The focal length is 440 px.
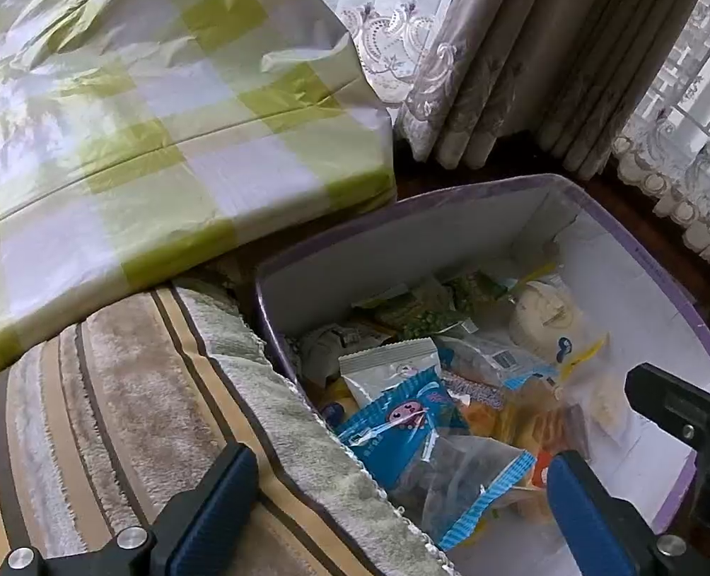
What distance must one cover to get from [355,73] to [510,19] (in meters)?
0.850

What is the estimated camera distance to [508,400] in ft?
0.883

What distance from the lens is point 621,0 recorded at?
982mm

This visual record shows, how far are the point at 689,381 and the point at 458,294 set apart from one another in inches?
9.08

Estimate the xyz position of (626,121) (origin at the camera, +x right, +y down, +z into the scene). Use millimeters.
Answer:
(1020, -678, 1365)

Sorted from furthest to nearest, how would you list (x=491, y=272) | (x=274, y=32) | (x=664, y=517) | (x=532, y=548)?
(x=491, y=272), (x=274, y=32), (x=532, y=548), (x=664, y=517)

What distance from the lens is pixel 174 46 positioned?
28.4cm

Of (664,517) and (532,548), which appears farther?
(532,548)

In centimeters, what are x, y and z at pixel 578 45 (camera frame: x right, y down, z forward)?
(73.0, -86.4, 119.4)

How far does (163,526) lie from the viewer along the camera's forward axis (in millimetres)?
74

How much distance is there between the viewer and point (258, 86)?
11.07 inches

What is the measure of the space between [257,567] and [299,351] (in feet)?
0.684

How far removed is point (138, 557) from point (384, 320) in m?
0.256

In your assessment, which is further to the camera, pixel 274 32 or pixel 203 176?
pixel 274 32

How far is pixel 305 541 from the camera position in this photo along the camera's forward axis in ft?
0.321

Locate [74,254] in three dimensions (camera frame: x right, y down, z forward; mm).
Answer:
(-131, -19, 173)

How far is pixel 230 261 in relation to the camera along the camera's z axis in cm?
21.3

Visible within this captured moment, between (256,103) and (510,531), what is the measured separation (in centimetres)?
34.5

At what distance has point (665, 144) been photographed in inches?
50.56

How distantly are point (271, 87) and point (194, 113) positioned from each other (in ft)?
0.195

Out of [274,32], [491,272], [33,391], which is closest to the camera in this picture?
[33,391]

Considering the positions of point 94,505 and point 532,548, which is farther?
point 532,548

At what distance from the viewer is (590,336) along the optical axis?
0.360 m
